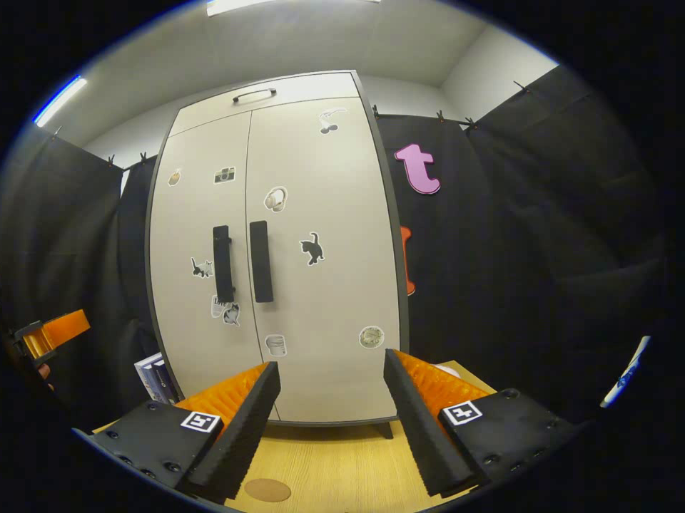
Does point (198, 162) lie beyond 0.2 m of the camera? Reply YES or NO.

YES

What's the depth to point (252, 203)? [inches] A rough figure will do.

Looks like 15 in.

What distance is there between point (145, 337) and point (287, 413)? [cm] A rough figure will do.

About 93 cm.

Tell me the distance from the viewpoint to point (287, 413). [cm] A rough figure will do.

36 cm from the camera.

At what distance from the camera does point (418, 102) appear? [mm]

The depth is 1266 mm.

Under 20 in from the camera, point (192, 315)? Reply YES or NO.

YES

